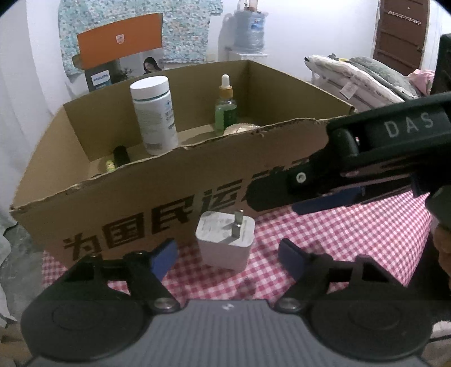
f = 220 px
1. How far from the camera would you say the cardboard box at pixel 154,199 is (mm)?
approx. 142 millimeters
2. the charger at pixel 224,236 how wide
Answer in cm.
approx. 4.4 centimeters
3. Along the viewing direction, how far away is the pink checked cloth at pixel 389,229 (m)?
approx. 0.214 meters
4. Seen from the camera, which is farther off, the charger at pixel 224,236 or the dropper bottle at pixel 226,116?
the dropper bottle
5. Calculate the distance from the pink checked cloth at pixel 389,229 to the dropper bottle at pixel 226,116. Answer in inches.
approx. 10.7 inches
